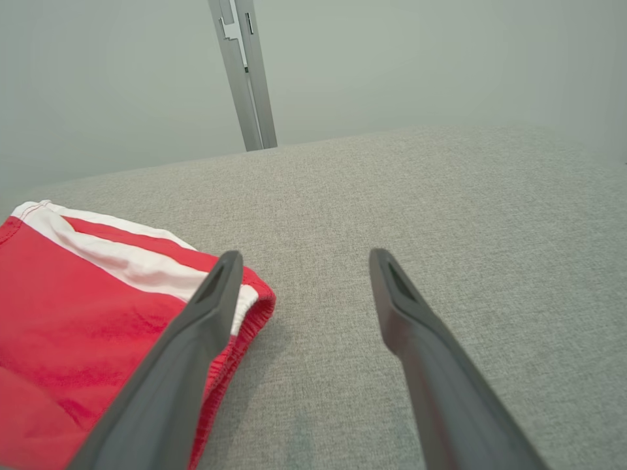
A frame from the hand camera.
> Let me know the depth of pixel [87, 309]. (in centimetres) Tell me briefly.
Pixel [87, 309] appears at a camera distance of 20.2 cm.
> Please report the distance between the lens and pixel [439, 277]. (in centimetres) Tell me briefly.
Measured from the camera, pixel [439, 277] is 21.7 cm away.
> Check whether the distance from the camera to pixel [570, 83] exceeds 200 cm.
no
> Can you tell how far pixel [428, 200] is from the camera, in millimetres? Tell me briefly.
In this image, the depth of pixel [428, 200] is roughly 284 mm.
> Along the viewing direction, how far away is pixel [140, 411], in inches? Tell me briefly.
Seen from the camera, pixel [140, 411] lies at a depth of 2.2 in.
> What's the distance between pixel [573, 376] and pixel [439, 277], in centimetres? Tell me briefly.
The Euclidean distance from pixel [573, 376] to pixel [439, 277] measures 8.3 cm.
